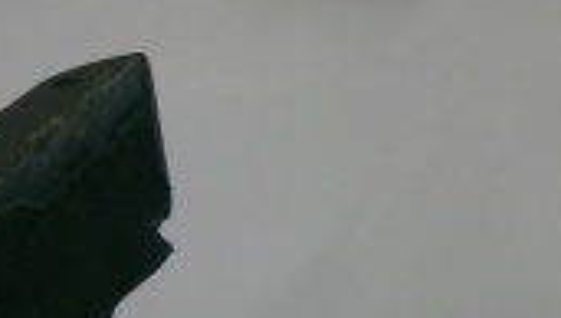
| the spot at pixel (x=257, y=227) observed depth | 8.3 inches |
| measured distance the spot at pixel (x=27, y=257) to the spot at pixel (x=546, y=90) | 7.3 inches |
| depth reading for the spot at pixel (x=405, y=126) | 8.9 inches |
| the spot at pixel (x=516, y=237) depth estimate | 7.1 inches |
| the spot at pixel (x=191, y=119) camera range | 10.2 inches |
| the spot at pixel (x=546, y=90) z-depth | 8.7 inches |
